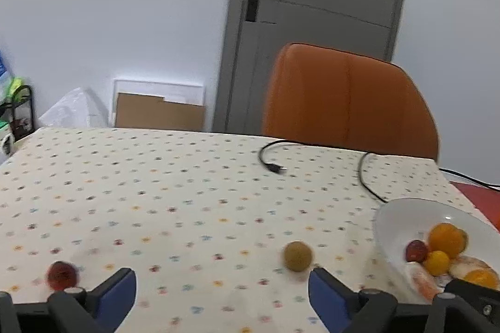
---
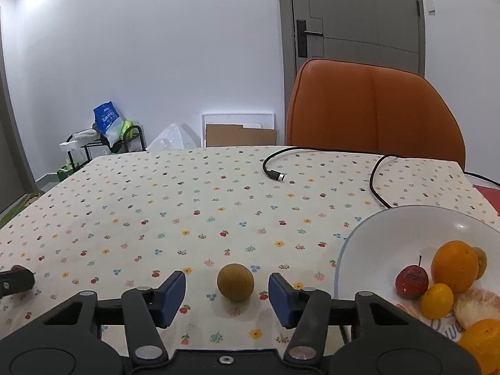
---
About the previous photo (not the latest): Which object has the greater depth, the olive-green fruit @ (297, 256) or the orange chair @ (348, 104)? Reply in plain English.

Of the olive-green fruit @ (297, 256) and the orange chair @ (348, 104), the more remote from the camera is the orange chair.

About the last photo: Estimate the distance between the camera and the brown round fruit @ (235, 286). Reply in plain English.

From where the picture was taken, the brown round fruit @ (235, 286) is about 171 millimeters away.

